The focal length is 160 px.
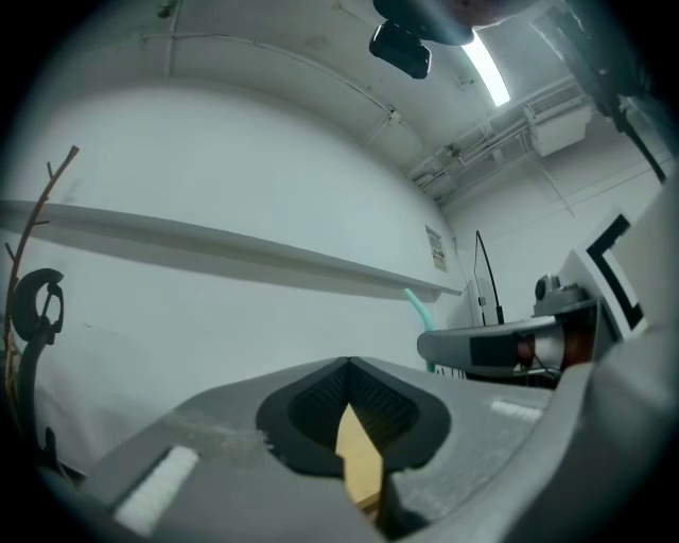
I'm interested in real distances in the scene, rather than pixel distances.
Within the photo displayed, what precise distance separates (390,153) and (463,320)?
2272mm

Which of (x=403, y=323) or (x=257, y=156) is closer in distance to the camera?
(x=257, y=156)

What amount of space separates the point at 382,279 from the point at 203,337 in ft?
3.785

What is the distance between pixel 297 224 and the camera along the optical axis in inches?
30.06

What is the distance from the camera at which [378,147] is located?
162.1 centimetres

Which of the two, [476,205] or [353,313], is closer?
[353,313]

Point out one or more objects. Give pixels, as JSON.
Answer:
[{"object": "straw", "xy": [421, 311]}]

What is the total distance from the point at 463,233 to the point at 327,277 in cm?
217.5

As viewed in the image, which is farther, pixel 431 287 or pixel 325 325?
pixel 431 287

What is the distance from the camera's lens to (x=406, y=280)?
4.035 ft

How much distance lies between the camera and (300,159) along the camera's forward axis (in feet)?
3.025

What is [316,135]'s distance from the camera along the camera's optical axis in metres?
1.124

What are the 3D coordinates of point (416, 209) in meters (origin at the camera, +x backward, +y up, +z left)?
(-1.657, 0.724, -0.865)

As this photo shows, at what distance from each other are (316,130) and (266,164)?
0.785m

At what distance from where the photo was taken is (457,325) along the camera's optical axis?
5.137 feet

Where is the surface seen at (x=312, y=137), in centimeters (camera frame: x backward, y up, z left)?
(-107.9, 112.0, 23.1)

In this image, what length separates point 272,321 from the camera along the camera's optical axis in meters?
0.711

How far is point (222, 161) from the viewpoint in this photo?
62.2 centimetres
